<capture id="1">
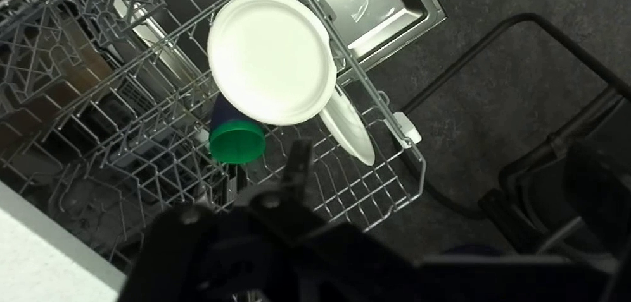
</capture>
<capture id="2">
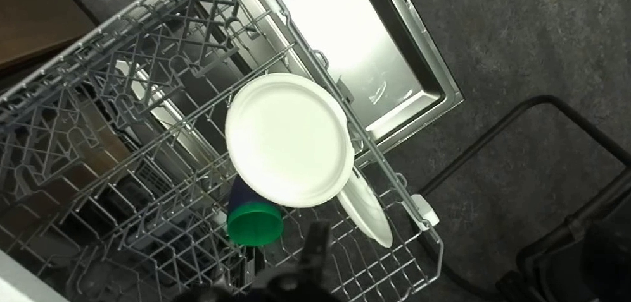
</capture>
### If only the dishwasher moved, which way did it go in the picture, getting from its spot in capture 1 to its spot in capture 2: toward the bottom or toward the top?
Toward the bottom.

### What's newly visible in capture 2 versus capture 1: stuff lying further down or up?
Up.

